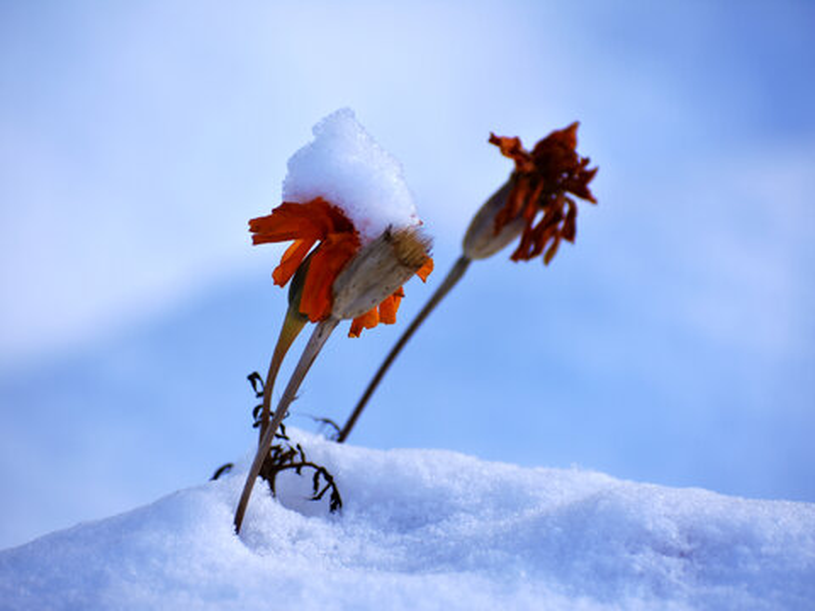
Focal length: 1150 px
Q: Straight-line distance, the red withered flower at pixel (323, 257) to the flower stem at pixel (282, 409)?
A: 3.1 cm
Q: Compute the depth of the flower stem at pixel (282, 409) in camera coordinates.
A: 22.1 cm
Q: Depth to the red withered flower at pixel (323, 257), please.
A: 22.2 cm
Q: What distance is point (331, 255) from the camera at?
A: 22.2 cm
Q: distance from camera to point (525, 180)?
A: 20.0 cm
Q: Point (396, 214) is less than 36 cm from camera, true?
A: yep
